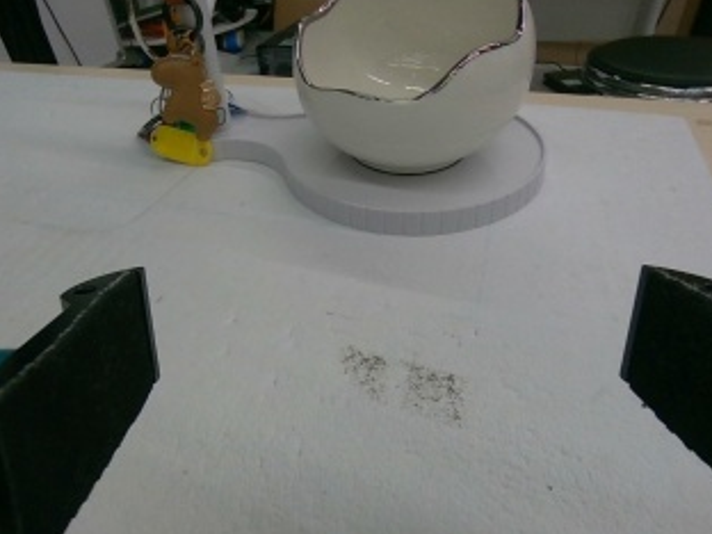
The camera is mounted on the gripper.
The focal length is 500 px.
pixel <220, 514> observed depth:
6.3in
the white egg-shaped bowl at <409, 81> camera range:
12.9in
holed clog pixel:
No holed clog visible
